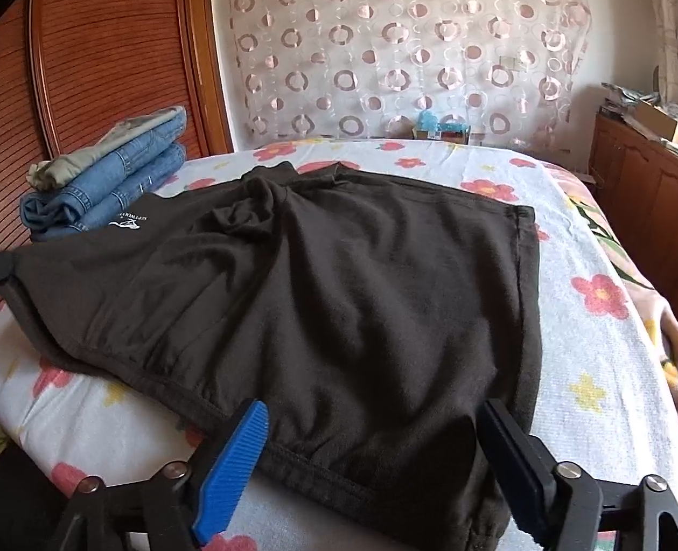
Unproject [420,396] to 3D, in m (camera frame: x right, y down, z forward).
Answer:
(0.036, 0.054, 0.143)

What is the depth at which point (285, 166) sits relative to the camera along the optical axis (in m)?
0.388

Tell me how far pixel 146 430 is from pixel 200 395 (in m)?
0.042

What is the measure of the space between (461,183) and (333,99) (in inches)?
73.31

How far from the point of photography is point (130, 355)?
0.183m

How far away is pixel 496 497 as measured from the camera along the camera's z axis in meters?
0.098

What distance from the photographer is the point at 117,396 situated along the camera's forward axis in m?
0.170

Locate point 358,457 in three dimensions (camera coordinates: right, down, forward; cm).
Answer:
(0.7, 7.4, 12.4)

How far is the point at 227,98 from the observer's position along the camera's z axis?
2.060 meters

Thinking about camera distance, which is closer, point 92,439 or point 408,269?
point 92,439

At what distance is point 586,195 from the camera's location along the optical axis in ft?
3.034

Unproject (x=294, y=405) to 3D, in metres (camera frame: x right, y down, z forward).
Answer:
(-0.021, 0.059, 0.147)

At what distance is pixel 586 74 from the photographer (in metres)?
1.272

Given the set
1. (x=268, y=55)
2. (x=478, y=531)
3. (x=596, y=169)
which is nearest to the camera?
(x=478, y=531)

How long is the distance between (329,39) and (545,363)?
2115 millimetres

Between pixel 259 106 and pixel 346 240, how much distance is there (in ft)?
7.209

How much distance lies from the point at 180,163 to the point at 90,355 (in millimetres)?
364

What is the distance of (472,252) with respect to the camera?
0.232 meters

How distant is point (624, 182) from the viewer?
1.178m

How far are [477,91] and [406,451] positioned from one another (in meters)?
2.012

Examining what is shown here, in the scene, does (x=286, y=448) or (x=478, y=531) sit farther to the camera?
(x=286, y=448)

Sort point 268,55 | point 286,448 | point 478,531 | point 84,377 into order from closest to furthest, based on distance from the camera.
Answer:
1. point 478,531
2. point 286,448
3. point 84,377
4. point 268,55

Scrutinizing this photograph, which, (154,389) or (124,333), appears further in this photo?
(124,333)
